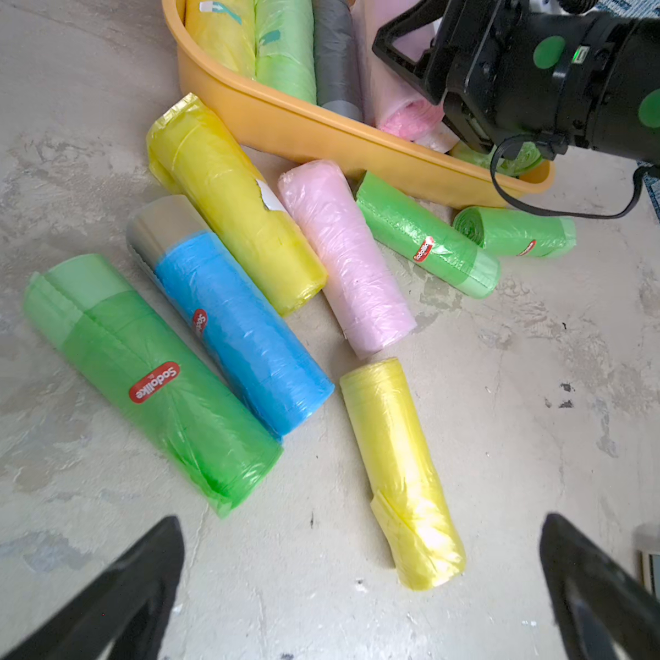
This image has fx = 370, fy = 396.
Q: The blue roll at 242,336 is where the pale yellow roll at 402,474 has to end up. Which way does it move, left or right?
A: Left
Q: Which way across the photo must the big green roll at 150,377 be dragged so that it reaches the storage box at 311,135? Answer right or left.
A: Right
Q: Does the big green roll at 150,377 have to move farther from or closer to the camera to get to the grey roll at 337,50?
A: Farther
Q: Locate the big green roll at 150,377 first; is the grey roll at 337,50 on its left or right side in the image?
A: Right
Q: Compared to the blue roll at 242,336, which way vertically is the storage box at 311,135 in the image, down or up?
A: Up
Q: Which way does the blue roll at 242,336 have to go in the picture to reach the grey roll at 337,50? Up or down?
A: Up
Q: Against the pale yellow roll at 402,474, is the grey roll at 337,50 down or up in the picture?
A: Up
